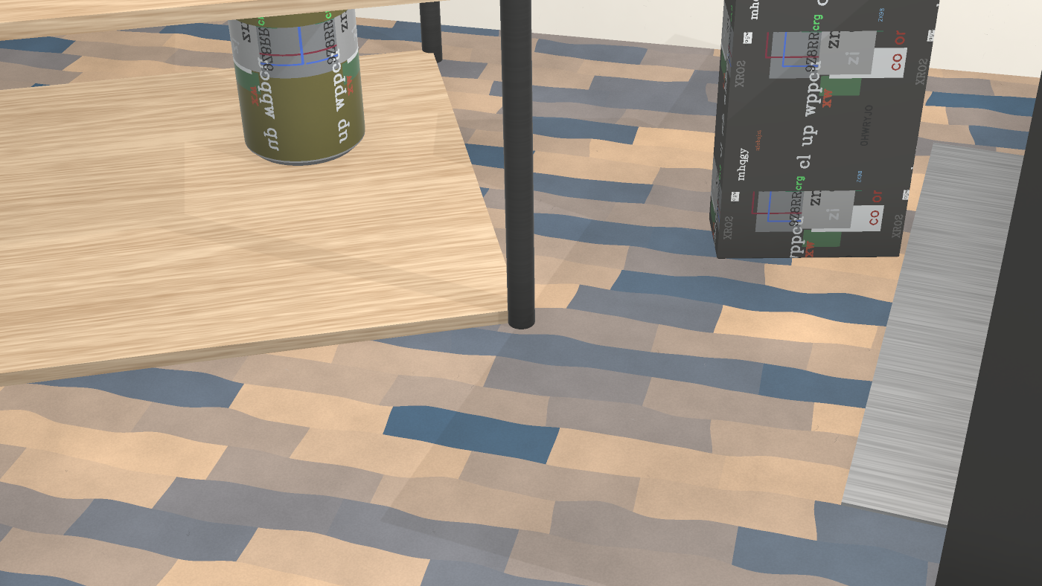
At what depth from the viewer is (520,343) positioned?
25.29 inches

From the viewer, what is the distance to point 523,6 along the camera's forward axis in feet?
1.85

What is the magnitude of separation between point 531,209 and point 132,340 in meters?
0.19

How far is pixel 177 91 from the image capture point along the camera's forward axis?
84.4 cm

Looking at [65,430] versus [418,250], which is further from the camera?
[418,250]

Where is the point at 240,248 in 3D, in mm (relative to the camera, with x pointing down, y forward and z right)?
(-22, 699, -137)

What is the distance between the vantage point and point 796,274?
2.248 feet

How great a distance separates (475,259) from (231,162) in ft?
0.55

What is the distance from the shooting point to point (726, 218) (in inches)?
26.91

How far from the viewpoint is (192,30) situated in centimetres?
93.4

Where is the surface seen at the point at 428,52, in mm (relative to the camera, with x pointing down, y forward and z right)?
(-148, 882, -57)

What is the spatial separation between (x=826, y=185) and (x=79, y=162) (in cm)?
39.6

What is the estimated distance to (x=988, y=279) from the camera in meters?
0.68

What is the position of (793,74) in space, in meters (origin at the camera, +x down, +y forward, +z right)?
(-0.098, 0.641, 0.122)

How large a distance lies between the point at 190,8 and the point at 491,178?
25.2 centimetres

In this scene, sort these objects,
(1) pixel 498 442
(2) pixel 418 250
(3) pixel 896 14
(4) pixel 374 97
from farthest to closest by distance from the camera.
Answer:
(4) pixel 374 97 → (2) pixel 418 250 → (3) pixel 896 14 → (1) pixel 498 442

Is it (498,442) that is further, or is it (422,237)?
(422,237)

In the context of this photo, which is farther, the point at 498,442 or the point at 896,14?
the point at 896,14

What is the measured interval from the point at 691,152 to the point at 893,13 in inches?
7.16

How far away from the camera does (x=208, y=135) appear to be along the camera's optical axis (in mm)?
797

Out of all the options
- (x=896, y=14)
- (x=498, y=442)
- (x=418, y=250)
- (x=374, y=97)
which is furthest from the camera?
(x=374, y=97)

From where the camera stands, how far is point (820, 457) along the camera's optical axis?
1.886ft

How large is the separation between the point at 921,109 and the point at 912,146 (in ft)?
0.06
